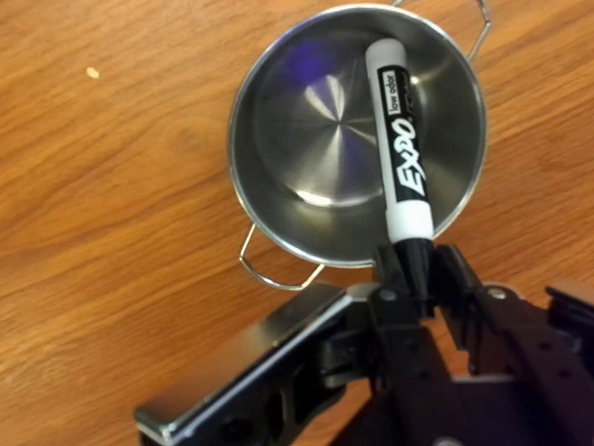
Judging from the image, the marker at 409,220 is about 0.103 m long.
